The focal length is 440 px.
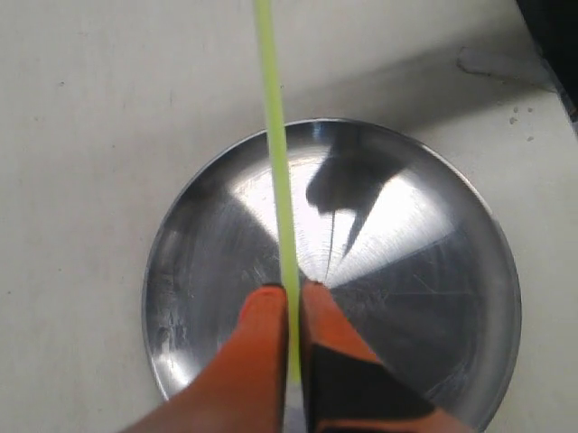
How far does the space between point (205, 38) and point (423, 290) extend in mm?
271

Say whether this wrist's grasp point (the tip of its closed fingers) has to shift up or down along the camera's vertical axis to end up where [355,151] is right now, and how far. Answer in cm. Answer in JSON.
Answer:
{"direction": "up", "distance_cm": 6.6}

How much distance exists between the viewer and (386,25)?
1.184ft

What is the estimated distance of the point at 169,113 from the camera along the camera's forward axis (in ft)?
1.23

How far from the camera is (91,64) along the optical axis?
0.40m

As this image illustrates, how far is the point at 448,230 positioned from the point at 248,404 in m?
0.28

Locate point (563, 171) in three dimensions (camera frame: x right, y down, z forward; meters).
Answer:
(0.195, -0.017, 0.318)

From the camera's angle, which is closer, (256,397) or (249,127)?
(256,397)

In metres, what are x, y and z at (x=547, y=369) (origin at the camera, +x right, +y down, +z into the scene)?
(0.171, 0.114, 0.295)

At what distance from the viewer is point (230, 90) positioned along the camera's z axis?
0.37 m

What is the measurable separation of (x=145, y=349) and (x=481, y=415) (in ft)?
0.76

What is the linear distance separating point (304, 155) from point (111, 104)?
0.18 m

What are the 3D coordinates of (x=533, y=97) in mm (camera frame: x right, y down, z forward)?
(181, -73, 332)

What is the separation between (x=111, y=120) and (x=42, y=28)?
11.9 centimetres

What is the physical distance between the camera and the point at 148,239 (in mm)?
354

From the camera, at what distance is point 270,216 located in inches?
13.40

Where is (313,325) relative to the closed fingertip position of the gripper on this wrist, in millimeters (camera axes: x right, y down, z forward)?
(4, -5, -28)

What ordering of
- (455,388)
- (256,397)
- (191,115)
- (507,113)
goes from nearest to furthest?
(256,397) < (455,388) < (507,113) < (191,115)

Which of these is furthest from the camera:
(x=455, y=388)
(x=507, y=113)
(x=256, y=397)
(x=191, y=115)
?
(x=191, y=115)

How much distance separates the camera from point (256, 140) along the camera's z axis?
34.1cm

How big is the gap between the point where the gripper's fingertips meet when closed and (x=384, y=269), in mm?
215

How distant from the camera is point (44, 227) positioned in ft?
1.21

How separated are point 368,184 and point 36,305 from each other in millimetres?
278

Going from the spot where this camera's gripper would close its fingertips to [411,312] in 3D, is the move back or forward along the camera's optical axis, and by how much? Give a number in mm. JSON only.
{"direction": "forward", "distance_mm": 195}

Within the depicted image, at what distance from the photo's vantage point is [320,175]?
341mm

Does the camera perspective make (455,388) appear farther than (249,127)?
No

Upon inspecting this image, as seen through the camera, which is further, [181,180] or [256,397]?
[181,180]
